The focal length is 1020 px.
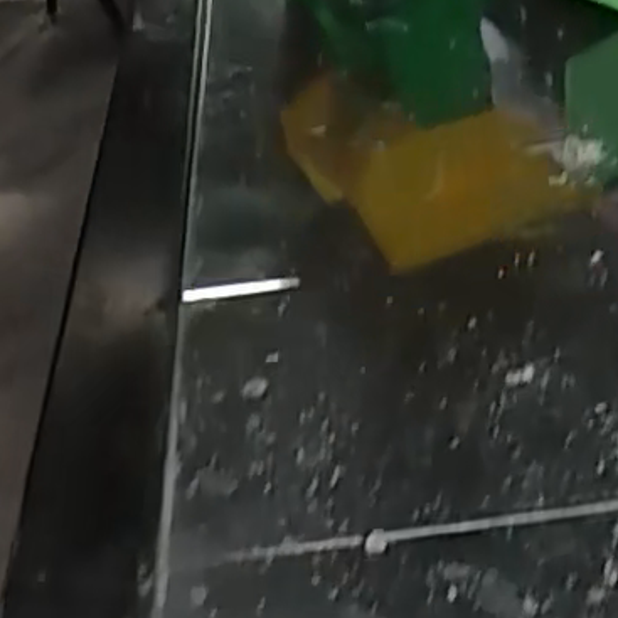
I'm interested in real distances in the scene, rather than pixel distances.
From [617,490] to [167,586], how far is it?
9.9cm

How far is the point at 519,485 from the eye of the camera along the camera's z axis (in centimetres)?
22.8

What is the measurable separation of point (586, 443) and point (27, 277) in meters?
1.372

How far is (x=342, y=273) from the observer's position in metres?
0.682

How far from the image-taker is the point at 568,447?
0.764 feet

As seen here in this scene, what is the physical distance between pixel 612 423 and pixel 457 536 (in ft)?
0.153

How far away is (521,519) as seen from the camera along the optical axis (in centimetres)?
22.3

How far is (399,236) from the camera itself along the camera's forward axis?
588 mm

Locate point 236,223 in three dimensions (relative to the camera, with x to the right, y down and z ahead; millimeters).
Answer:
(-47, -57, 669)

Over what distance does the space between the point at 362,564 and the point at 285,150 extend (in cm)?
40.9

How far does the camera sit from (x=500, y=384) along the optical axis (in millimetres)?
250

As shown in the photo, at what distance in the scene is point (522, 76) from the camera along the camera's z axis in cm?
48.4

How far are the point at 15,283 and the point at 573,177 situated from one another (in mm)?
1278

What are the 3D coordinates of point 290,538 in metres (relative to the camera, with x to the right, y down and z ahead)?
(-0.004, 0.049, 0.227)

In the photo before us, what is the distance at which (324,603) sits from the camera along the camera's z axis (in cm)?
21.3

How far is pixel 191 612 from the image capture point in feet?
0.702

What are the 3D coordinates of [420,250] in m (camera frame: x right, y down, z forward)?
(0.066, -0.035, 0.595)
